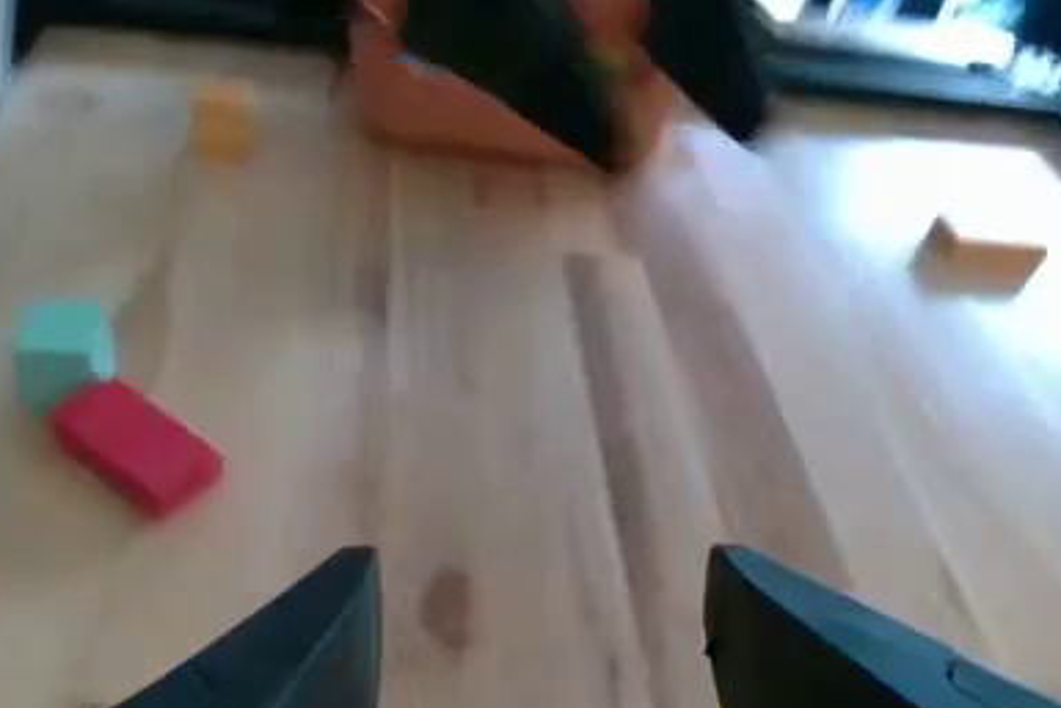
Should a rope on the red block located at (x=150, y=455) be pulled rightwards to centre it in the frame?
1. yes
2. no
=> 1
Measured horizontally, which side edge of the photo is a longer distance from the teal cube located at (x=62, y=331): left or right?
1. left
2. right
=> 2
